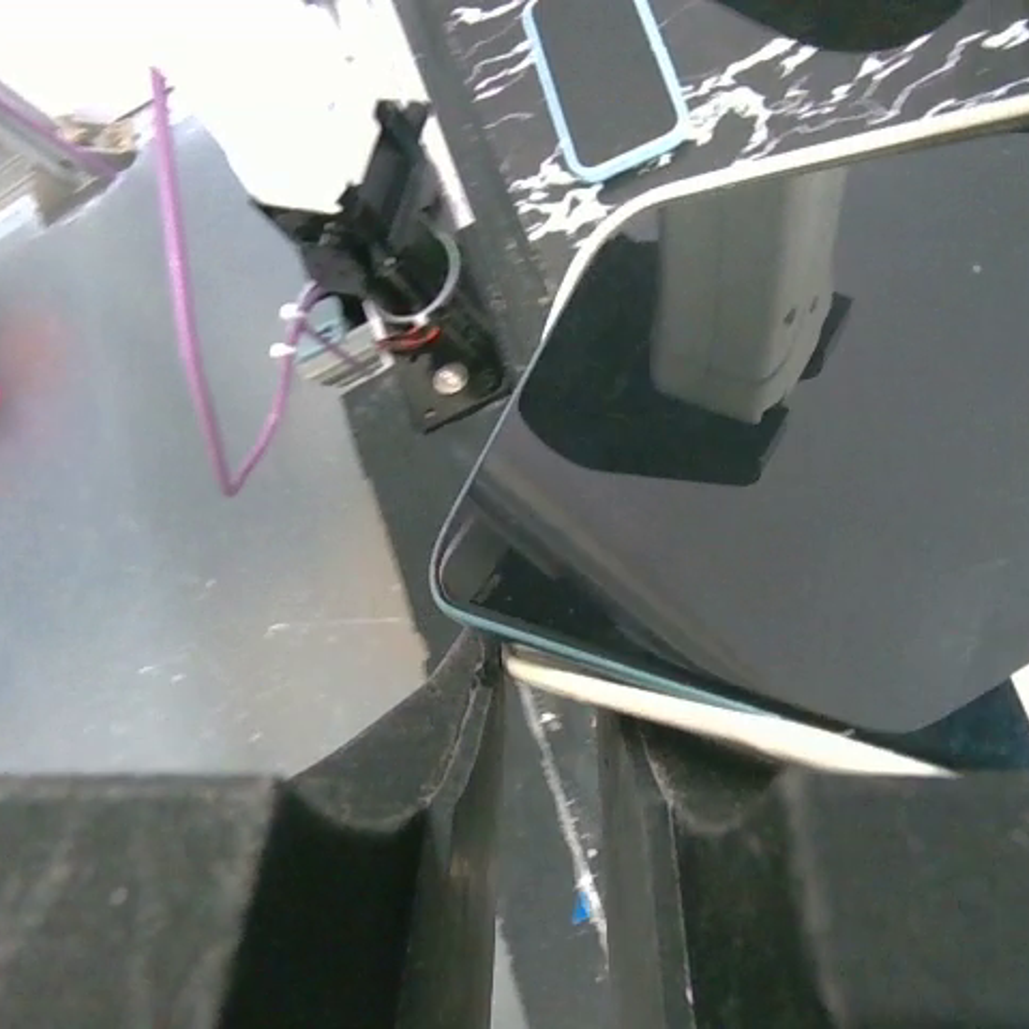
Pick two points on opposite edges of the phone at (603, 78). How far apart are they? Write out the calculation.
Physical span ≈ 8.2 cm
Endpoints: (544, 98), (669, 58)
Span in pixels = √((669 - 544)² + (98 - 58)²) = 131 px
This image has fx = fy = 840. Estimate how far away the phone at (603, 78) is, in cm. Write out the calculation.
Distance from the camera = focal length · physical span / span in pixels = 840 · 8.2 / 131 = 52.6 cm
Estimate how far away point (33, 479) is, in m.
0.64
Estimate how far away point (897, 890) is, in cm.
3.2
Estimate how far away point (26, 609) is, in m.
0.61
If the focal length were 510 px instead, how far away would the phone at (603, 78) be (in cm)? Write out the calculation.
Distance from the camera = focal length · physical span / span in pixels = 510 · 8.2 / 131 = 31.9 cm
